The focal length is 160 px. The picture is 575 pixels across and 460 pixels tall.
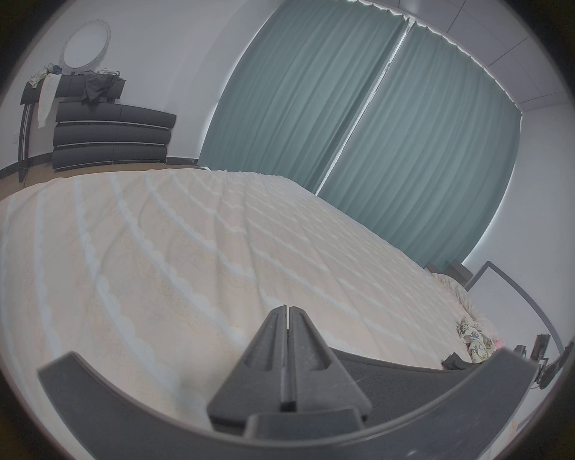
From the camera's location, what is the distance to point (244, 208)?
0.381m

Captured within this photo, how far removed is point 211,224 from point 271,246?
0.121 meters

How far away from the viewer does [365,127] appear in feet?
3.685

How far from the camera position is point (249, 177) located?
2.143 ft

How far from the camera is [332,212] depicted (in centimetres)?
88.7

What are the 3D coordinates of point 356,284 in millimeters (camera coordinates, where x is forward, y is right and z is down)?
(328, 160, 126)

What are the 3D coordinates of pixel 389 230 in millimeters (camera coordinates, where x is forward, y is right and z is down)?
(1323, 975, 6)

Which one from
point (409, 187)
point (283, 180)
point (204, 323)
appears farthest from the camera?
point (409, 187)

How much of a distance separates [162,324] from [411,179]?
1.681 metres

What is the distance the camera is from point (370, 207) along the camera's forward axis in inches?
52.05

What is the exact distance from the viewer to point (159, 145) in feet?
3.984

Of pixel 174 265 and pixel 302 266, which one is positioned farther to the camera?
pixel 302 266

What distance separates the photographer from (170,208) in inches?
9.76

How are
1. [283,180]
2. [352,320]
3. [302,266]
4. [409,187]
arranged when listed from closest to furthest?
[352,320] → [302,266] → [283,180] → [409,187]

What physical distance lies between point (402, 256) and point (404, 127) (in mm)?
1119

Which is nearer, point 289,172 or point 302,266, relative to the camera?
point 302,266

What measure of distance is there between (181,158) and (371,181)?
2108mm

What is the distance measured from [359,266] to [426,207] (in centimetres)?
133.5

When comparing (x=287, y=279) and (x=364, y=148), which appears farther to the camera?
(x=364, y=148)

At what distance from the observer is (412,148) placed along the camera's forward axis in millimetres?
1035

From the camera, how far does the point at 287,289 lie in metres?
0.227

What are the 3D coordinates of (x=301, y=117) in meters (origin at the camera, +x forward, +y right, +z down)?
(1.273, 0.132, -1.072)

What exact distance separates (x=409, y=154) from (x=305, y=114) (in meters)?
1.018
